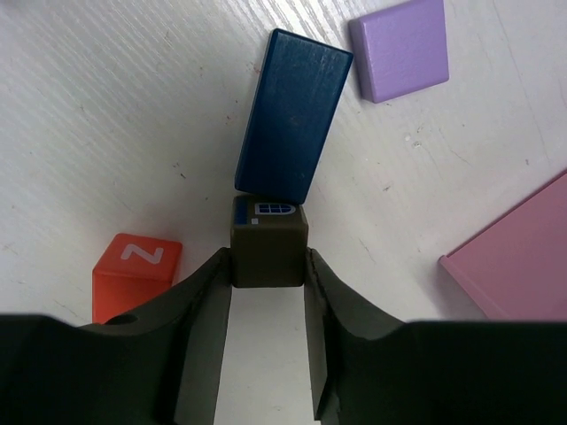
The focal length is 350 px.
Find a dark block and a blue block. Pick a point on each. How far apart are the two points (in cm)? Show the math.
Dark block: pixel (270, 229), depth ~ 12.9 cm
Blue block: pixel (304, 71), depth ~ 12.1 cm
Gap in the image plane ~ 5.7 cm
Depth gap = 12.9 - 12.1 = 0.8 cm
Total distance = sqrt(gap in the image plane**2 + depth gap**2) = sqrt(5.7**2 + 0.8**2) = 5.8 cm
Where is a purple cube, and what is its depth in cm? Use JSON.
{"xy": [399, 40], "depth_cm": 12.0}
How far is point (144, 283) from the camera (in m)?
0.133
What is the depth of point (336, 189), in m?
0.157
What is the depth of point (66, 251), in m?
0.155
